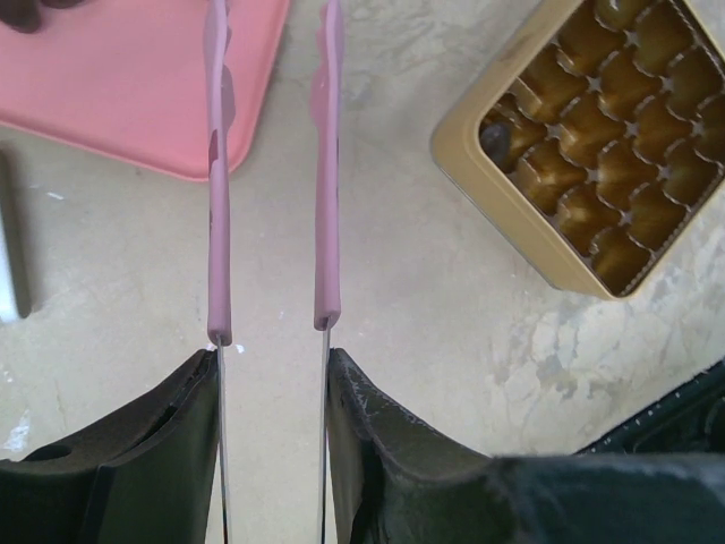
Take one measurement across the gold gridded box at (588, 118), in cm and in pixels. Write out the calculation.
Actual size ≈ 18.8 cm
Edges: (504, 47), (697, 211)
Size in pixels = √((697 − 504)² + (211 − 47)²) = 253 px
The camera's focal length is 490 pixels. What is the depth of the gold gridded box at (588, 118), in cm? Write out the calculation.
Distance from the camera = focal length × actual size / size in pixels = 490 × 18.8 / 253 = 36.4 cm
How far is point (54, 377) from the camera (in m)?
0.32
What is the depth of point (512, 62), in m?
0.32
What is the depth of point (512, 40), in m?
0.36
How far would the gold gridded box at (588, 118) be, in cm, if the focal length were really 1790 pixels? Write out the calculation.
Distance from the camera = focal length × actual size / size in pixels = 1790 × 18.8 / 253 = 133.0 cm
